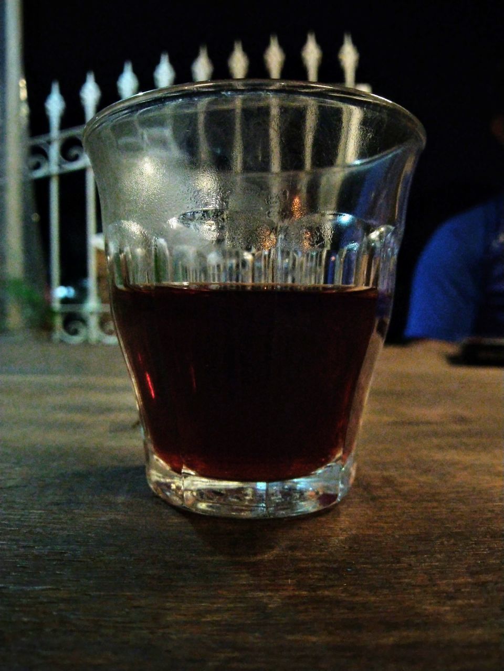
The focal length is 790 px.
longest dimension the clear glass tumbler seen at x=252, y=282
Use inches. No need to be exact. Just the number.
4
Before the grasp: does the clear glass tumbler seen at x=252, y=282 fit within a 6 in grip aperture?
Yes
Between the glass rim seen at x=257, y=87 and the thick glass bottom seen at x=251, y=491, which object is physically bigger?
glass rim
